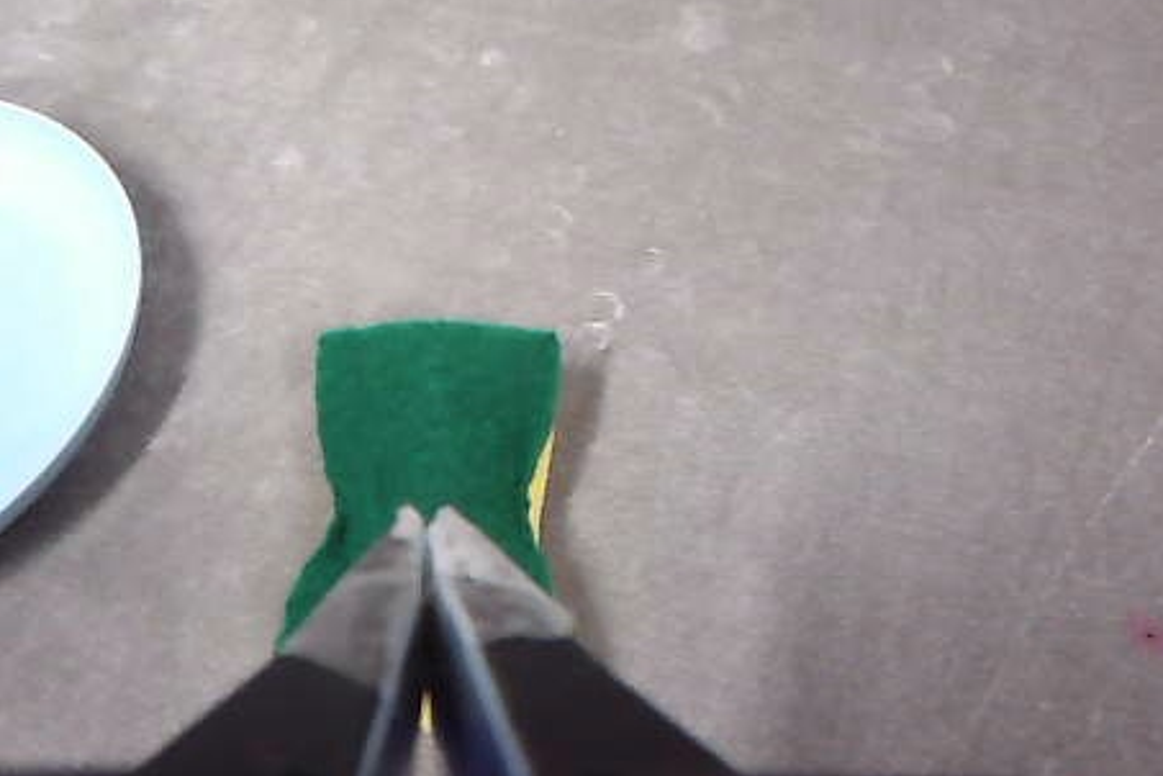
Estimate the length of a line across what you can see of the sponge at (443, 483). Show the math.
Physical size ≈ 5.6 cm
Endpoints: (329, 478), (542, 488)
Apparent size = sqrt((542 - 329)^2 + (488 - 478)^2) = 213 px
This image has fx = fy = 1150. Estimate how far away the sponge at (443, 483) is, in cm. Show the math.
Depth = focal length * physical size / apparent size = 1150 * 5.6 / 213 = 30.2 cm
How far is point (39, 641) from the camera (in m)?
0.311
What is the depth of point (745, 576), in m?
0.302
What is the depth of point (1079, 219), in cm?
35.9
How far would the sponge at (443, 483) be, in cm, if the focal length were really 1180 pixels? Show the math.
Depth = focal length * physical size / apparent size = 1180 * 5.6 / 213 = 31.0 cm
